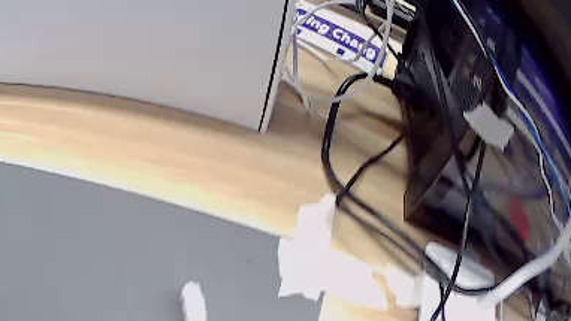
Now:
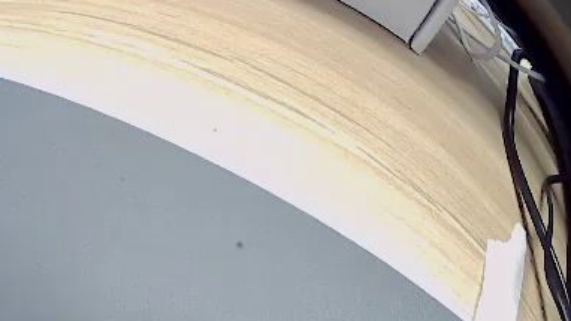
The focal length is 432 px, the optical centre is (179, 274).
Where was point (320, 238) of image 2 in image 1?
[220, 219]
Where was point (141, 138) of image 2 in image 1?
[159, 200]
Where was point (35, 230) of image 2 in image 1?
[131, 231]
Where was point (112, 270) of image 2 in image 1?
[158, 238]
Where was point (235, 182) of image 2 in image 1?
[190, 208]
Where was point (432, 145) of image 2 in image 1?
[266, 177]
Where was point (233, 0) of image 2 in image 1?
[180, 138]
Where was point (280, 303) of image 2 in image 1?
[210, 239]
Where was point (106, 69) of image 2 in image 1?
[141, 177]
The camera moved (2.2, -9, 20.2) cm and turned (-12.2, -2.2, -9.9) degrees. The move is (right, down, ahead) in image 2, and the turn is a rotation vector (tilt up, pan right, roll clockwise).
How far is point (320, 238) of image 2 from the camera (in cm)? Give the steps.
Same point in image 1: (220, 219)
Lens distortion: too large to triangulate
Depth by eye ≈ 9.3 cm
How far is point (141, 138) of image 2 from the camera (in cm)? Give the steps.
Same point in image 1: (159, 200)
Lens distortion: too large to triangulate
Depth by eye ≈ 9.7 cm
